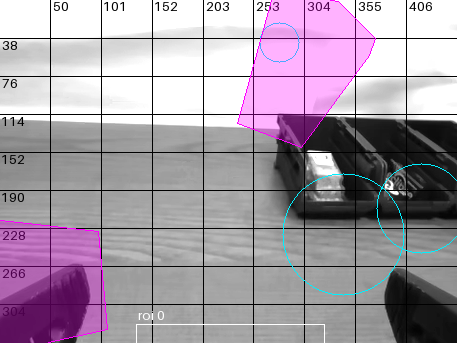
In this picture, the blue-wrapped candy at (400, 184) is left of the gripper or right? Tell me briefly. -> My answer: right.
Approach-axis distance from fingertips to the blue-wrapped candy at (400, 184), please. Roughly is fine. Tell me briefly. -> About 0.31 m along the axis.
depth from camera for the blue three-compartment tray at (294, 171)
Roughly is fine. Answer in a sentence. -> It's about 0.39 m away.
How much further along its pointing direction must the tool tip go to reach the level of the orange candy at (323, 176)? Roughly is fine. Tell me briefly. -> About 0.30 m, forward only.
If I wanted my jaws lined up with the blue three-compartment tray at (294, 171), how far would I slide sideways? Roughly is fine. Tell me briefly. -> 0.06 m to the right, roughly.
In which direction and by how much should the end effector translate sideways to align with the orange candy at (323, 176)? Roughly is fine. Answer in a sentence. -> It comes to 0.10 m to the right.
